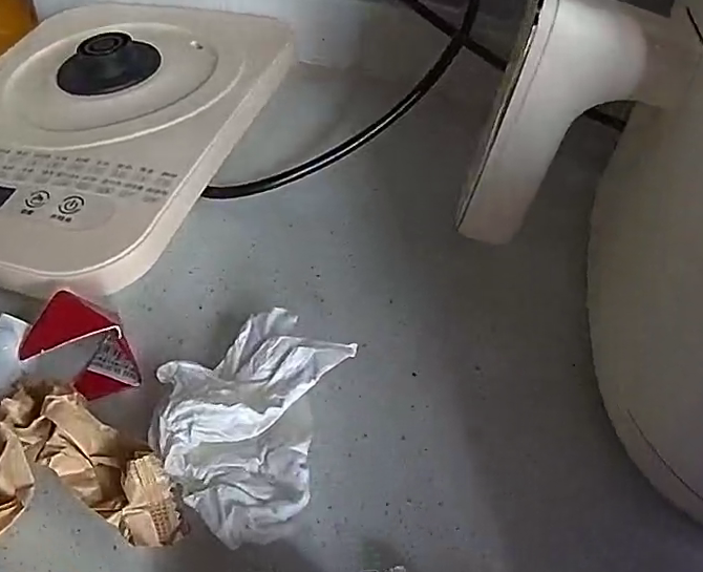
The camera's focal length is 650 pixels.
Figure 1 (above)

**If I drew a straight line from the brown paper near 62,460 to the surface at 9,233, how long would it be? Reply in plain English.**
The distance is about 10.5 centimetres.

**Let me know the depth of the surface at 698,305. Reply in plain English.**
Its depth is about 17.7 centimetres.

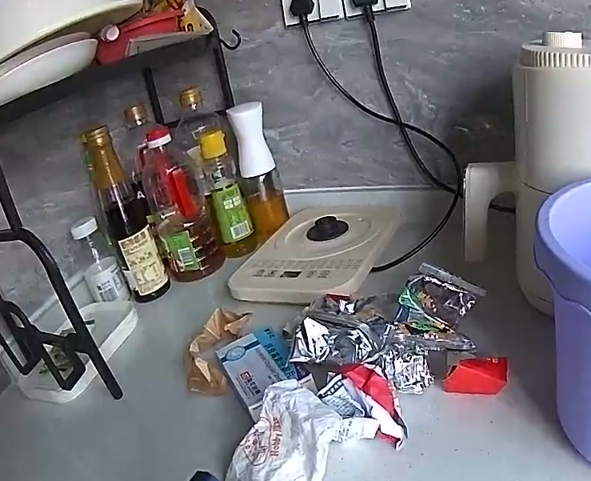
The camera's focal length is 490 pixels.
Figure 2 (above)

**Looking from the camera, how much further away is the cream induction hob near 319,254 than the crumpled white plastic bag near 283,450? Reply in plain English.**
27.1 centimetres farther.

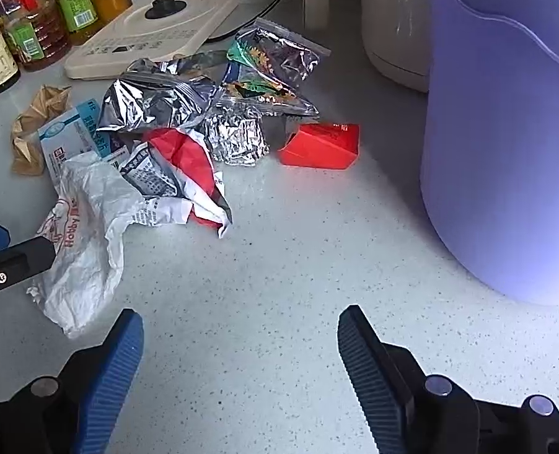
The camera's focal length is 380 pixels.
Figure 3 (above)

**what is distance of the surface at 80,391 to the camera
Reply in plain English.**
I'd estimate 6.8 centimetres.

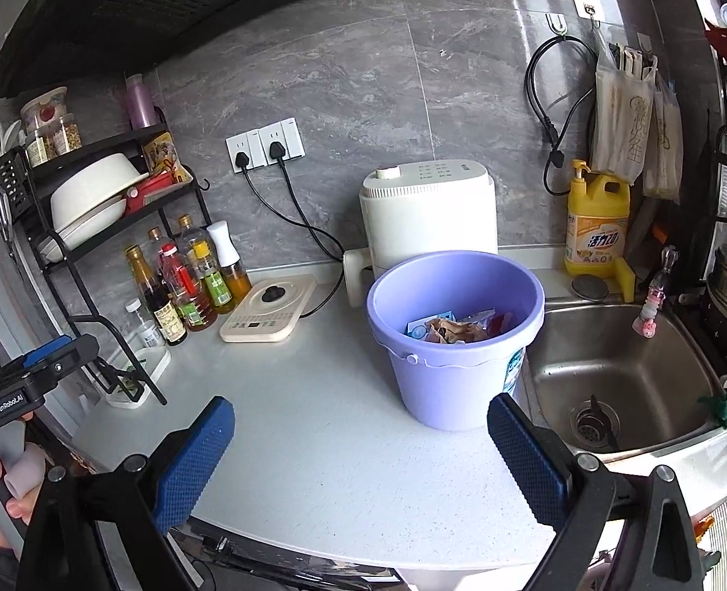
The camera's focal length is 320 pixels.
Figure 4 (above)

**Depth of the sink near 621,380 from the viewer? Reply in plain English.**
49.6 centimetres.

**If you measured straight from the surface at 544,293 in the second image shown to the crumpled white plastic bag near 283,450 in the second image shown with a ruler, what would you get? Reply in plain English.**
That's roughly 27.3 centimetres.

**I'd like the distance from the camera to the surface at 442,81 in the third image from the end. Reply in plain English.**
59.3 centimetres, roughly.

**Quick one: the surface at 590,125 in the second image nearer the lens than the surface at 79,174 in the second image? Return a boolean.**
true

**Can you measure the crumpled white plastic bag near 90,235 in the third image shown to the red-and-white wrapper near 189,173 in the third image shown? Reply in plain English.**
Estimated: 7.1 centimetres.

